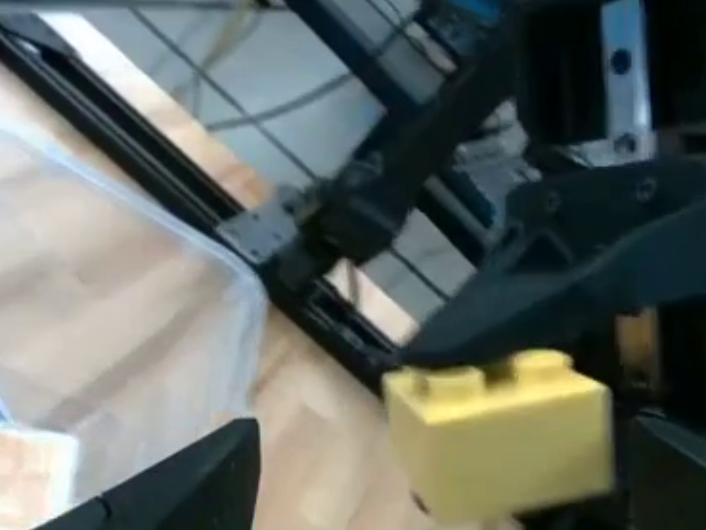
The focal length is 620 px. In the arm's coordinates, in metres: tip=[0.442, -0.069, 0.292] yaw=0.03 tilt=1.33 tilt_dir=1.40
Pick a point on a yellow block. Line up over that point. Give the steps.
Yellow block: at (504, 433)
Where the gripper would land: (441, 440)
Gap right in the picture ≈ 0.006 m
Gap up in the picture ≈ -0.002 m
Picture right, in the arm's axes = (cos(yaw), sin(yaw)) = (cos(0.03), sin(0.03)) = (1.000, 0.030)
Picture up, in the arm's axes = (-sin(yaw), cos(yaw)) = (-0.030, 1.000)
Move = gap right * picture right + gap up * picture up = 0.006 * (1.000, 0.030) + (-0.002) * (-0.030, 1.000) = (0.006, -0.002) m
New position = tip + move = (0.442, -0.069) + (0.006, -0.002) = (0.448, -0.071) m
Distance to move = sqrt(0.006^2 + (-0.002)^2) = 0.006 m
Already lined up (within 0.02 m)? 0.006 < 0.02, so yes
